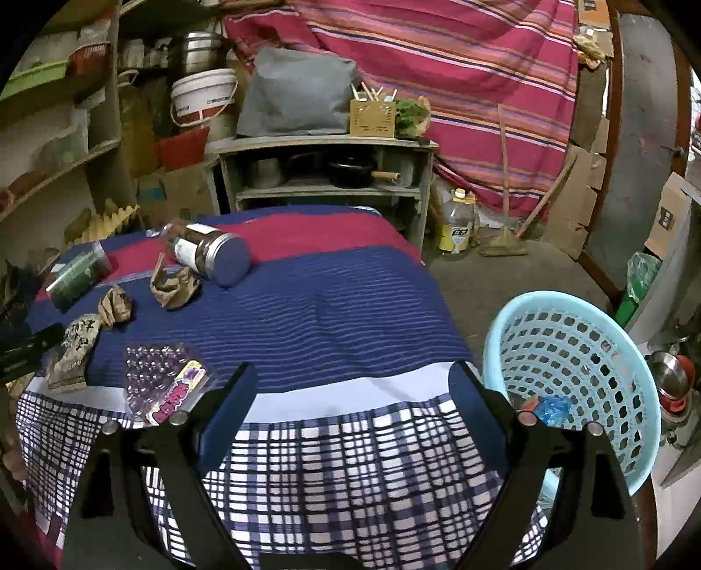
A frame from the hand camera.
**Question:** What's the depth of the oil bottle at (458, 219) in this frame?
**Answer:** 1.127m

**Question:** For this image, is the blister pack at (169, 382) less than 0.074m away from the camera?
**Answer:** no

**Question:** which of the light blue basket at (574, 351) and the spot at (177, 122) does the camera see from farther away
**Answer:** the spot at (177, 122)

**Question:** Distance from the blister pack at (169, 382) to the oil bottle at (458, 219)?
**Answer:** 1.206m

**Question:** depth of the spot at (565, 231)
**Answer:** 1.277m

